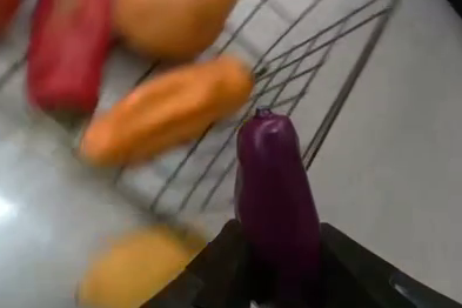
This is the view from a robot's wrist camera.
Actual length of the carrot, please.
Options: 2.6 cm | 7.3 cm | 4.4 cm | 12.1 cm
12.1 cm
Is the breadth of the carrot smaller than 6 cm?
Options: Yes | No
Yes
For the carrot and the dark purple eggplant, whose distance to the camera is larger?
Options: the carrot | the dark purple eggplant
the carrot
